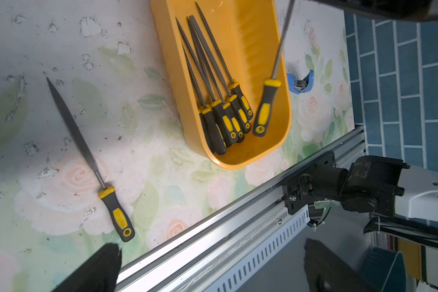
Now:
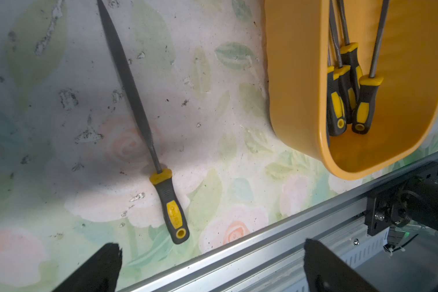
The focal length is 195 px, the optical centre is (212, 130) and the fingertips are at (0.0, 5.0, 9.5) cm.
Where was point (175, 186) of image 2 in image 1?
[119, 199]
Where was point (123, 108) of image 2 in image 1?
[72, 148]
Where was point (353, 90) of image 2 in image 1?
[242, 110]
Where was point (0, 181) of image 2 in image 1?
out of view
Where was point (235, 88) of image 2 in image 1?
[156, 123]
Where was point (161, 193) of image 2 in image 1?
[108, 204]
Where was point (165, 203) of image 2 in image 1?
[112, 211]
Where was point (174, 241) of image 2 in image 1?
[122, 240]
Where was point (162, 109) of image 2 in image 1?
[102, 145]
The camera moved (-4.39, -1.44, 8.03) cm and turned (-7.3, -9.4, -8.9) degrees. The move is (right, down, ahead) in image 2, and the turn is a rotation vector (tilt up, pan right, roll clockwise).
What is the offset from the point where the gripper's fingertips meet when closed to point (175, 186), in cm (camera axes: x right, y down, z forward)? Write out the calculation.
Match in image 1: (119, 199)
Lens distortion: small, but non-square pixels can throw off triangulation
Depth by eye ≈ 15.9 cm
Right of the camera ≈ -3.0 cm
Down from the camera ≈ 4.3 cm
From the fingertips = (right, down, depth) - fingertips = (-3.0, 4.3, 15.9) - (0.0, 5.0, 9.5) = (-3.0, -0.7, 6.4) cm
Between the fingers? no
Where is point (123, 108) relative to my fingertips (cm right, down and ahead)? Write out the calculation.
Match in image 1: (72, 148)
Lens distortion: small
Corrected for the turn = (72, 148) rotated by (7.3, 9.4, 8.9) degrees = (116, 105)
Disparity in x = 116 - 123 = -7 px, too small to triangulate
Depth by eye ≈ 13.3 cm
Right of the camera = (x - centre x) · depth / focal length = (123 - 212) · 13.3 / 195 = -6.1 cm
Down from the camera = (y - centre y) · depth / focal length = (108 - 130) · 13.3 / 195 = -1.5 cm
From the fingertips = (right, down, depth) - fingertips = (-6.1, -1.5, 13.3) - (0.0, 5.0, 9.5) = (-6.1, -6.5, 3.8) cm
Between the fingers? no
